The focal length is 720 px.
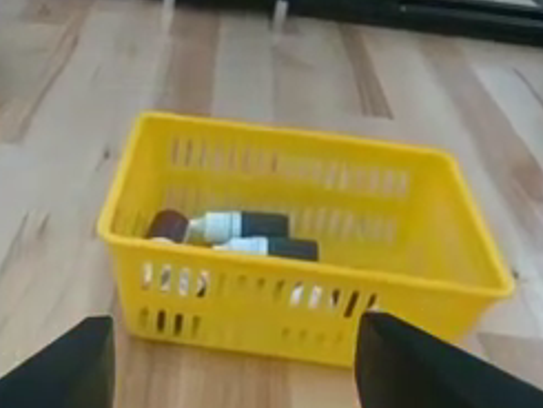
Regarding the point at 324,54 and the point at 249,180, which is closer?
the point at 249,180

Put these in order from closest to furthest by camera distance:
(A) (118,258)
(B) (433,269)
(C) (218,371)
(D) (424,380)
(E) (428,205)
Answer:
(D) (424,380) → (A) (118,258) → (C) (218,371) → (B) (433,269) → (E) (428,205)

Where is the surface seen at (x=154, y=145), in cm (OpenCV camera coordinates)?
(-6.0, -2.9, 35.7)

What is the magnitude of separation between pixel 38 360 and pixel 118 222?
20.5 centimetres

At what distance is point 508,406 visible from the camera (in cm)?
7.8

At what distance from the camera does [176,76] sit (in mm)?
542

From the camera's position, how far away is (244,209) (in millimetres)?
376

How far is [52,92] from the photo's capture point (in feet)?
1.594

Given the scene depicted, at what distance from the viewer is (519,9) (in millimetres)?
780

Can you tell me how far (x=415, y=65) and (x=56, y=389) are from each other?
604 millimetres

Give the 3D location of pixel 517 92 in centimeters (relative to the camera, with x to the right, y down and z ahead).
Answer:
(19.9, -9.2, 62.1)

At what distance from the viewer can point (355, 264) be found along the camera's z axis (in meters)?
0.367

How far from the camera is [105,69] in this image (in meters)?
0.534

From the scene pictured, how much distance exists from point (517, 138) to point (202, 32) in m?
0.275

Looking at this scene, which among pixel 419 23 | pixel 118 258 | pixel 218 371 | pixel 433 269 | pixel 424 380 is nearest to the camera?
pixel 424 380

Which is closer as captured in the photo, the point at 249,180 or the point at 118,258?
the point at 118,258

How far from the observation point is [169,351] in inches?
11.67

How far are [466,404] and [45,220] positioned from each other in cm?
31.1

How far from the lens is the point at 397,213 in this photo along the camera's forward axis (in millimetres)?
371

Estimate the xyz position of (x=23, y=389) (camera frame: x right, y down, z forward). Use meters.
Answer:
(-0.027, 0.020, 0.075)

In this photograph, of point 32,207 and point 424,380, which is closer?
point 424,380

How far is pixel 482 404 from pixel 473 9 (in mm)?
735
